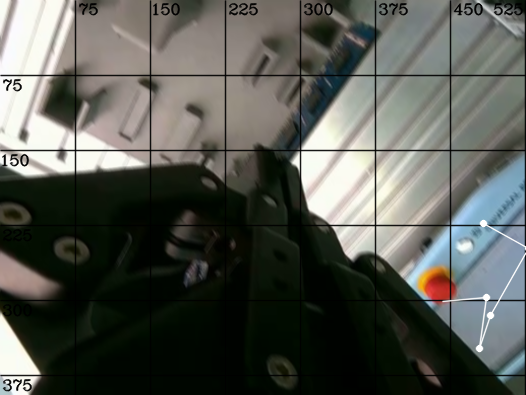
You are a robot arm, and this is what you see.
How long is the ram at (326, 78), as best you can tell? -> Around 0.058m long.
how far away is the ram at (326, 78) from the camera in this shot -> It's roughly 0.156m from the lens.
